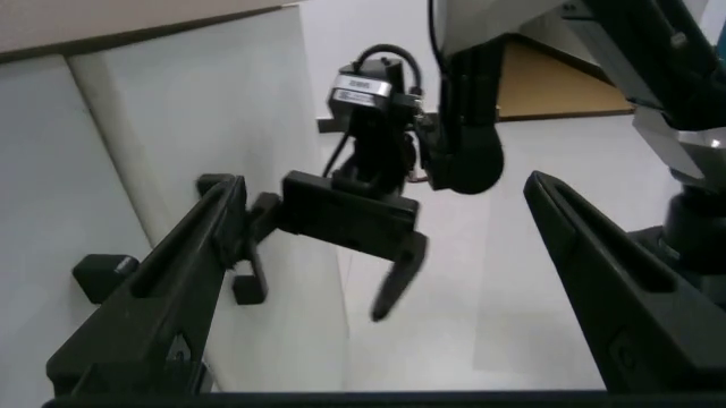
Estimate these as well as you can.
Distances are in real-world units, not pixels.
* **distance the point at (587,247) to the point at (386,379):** 29.5 inches.
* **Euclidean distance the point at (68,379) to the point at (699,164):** 19.8 inches.
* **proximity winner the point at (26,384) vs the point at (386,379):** The point at (26,384).
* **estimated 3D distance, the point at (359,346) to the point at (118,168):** 28.2 inches.
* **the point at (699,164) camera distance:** 14.6 inches.
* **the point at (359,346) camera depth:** 32.2 inches.
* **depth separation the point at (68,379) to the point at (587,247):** 1.2 inches.
